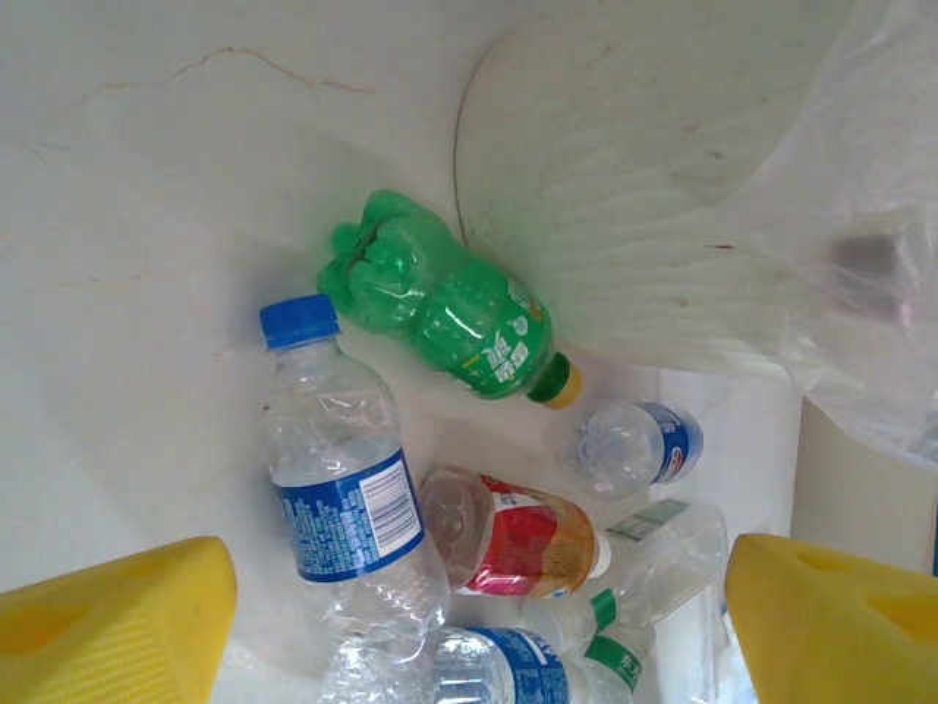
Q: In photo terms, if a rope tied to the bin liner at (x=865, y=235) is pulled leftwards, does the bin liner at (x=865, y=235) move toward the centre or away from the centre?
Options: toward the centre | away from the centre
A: toward the centre
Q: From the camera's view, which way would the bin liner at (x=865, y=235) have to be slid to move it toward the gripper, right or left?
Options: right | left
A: left
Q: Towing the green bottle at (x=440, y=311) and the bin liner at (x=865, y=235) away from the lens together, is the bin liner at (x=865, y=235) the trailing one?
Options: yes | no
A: yes
